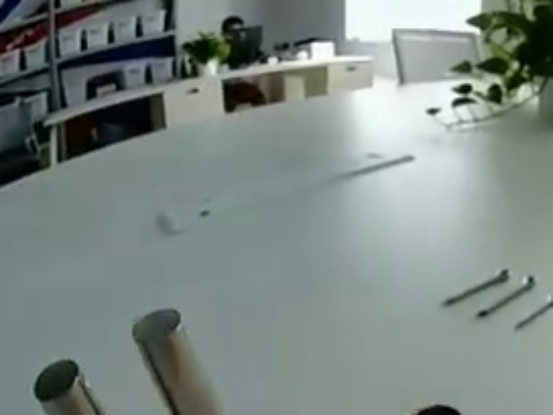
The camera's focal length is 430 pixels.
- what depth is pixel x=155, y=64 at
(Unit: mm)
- approximately 4803 millimeters
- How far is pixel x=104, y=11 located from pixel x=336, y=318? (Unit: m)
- approximately 5.348 meters
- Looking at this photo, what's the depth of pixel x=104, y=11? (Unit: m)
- approximately 4.481 meters
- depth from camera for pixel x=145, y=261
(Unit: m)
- approximately 0.345 meters
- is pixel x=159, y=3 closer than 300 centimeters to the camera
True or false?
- false
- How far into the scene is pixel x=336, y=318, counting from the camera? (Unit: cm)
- approximately 23.5 centimeters
